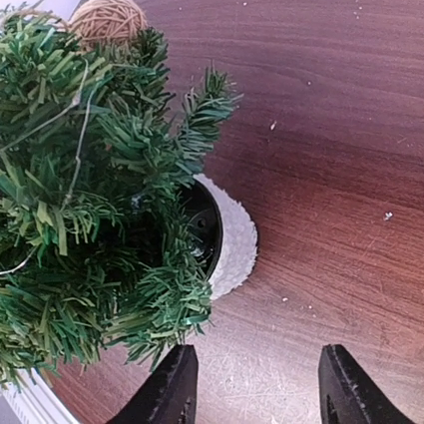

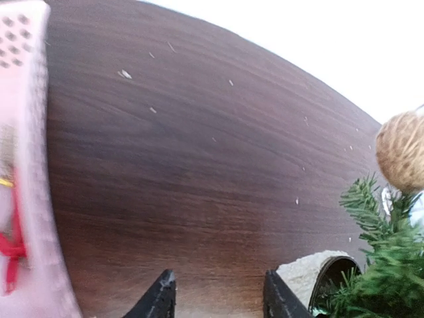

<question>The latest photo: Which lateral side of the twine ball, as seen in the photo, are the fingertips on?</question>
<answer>Left</answer>
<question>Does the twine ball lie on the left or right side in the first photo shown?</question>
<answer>Left</answer>
